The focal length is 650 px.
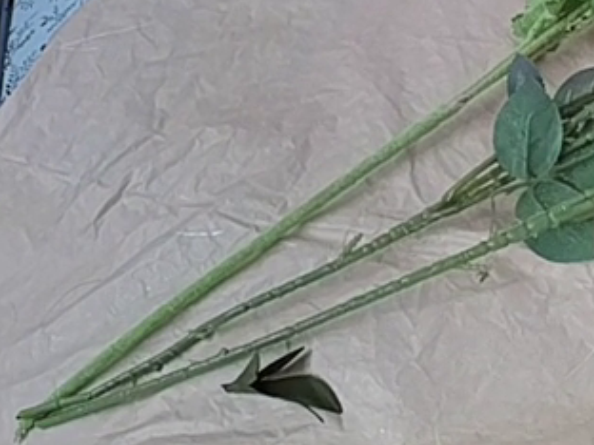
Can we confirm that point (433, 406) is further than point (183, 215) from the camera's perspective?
No

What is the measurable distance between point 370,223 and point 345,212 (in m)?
0.015

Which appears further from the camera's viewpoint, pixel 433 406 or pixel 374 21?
pixel 374 21

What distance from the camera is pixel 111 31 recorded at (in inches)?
17.51

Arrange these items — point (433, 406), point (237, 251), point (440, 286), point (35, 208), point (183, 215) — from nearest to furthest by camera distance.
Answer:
point (433, 406)
point (440, 286)
point (237, 251)
point (183, 215)
point (35, 208)

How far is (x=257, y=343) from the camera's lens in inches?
11.67

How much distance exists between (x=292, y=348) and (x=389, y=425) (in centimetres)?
6.0

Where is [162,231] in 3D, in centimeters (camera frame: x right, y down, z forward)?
(-7.6, 0.5, 36.2)

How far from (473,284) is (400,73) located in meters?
0.138

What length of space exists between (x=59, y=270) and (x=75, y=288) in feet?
0.069

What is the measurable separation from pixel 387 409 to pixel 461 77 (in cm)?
18.0

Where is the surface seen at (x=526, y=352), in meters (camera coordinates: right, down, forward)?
(0.092, 0.053, 0.247)

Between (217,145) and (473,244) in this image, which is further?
(217,145)

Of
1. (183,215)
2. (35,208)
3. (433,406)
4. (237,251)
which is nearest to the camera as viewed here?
(433,406)

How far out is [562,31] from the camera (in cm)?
30.6

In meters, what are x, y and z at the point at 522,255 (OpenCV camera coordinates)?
(0.098, 0.015, 0.270)

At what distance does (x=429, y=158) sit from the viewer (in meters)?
0.318

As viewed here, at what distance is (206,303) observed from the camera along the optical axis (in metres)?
0.327

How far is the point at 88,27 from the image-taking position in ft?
1.487

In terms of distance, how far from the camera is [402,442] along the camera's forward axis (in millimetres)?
246

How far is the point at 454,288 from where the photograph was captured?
0.905ft

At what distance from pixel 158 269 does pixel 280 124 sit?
10.7cm

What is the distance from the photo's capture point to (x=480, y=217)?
287 mm
